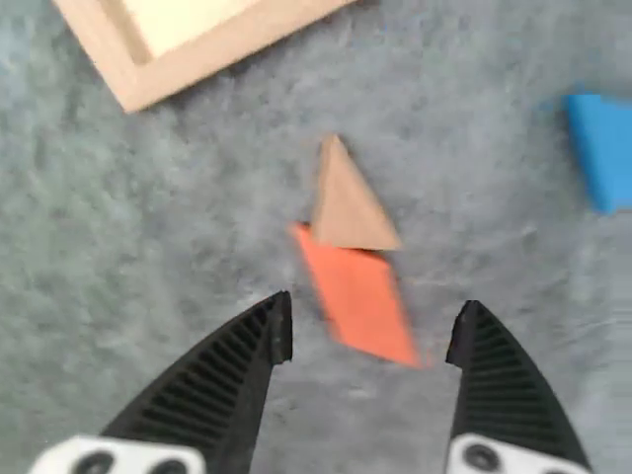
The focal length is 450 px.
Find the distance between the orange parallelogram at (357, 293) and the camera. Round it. 17 centimeters
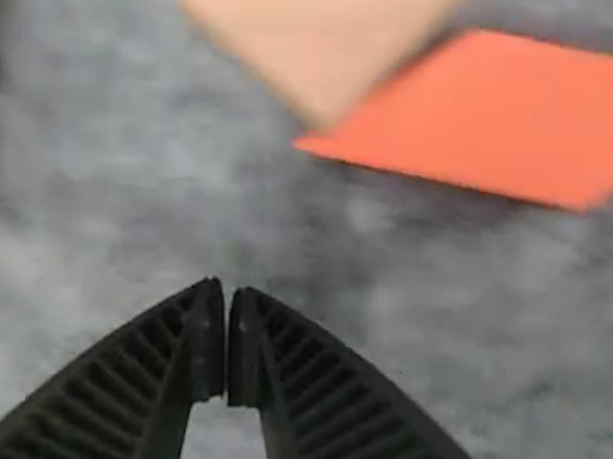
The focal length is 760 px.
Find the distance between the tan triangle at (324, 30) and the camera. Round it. 12 centimeters
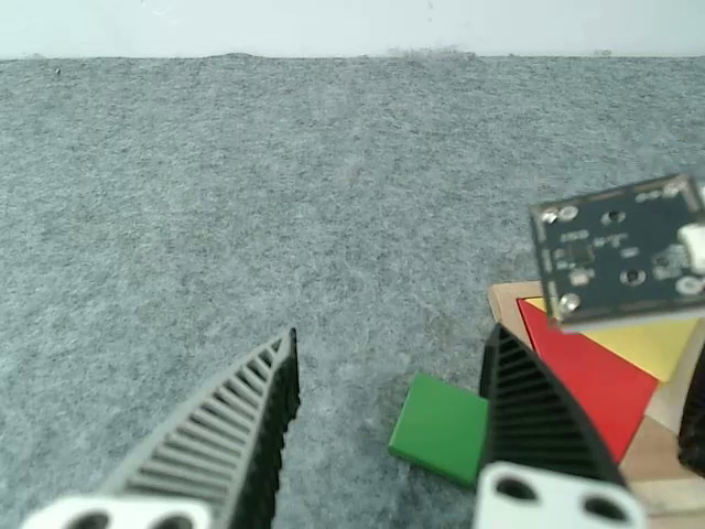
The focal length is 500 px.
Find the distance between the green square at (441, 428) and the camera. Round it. 19 centimeters
